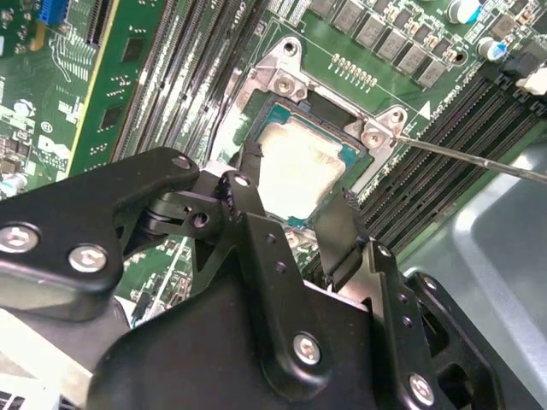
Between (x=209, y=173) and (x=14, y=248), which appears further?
(x=209, y=173)

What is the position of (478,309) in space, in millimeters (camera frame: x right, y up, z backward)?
(91, -47, -147)

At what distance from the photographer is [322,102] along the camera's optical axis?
0.483 feet

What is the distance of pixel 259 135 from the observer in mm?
153

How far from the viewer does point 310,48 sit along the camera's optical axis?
0.450 feet

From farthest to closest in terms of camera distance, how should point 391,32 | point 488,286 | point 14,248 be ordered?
point 488,286, point 391,32, point 14,248

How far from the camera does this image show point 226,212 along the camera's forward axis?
100 mm

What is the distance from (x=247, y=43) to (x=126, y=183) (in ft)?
0.273

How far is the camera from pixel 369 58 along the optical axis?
0.455ft

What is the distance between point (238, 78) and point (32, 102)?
0.314 ft

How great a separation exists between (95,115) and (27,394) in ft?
0.658

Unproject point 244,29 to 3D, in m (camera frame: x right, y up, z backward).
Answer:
(-0.011, 0.069, -0.133)

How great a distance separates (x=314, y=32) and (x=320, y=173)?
2.37 inches

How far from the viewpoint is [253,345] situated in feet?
0.212

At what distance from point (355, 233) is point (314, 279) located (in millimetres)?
82

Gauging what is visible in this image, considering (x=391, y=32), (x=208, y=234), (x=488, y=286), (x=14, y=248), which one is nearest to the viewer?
(x=14, y=248)

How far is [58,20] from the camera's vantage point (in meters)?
0.131

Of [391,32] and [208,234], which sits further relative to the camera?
[391,32]

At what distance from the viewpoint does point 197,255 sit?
10.5 cm

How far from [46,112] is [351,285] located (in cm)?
15.5

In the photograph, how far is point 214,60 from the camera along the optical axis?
14.0 centimetres

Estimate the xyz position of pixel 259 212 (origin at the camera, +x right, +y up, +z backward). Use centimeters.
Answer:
(-0.4, -0.3, -10.1)

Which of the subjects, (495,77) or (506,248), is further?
(506,248)
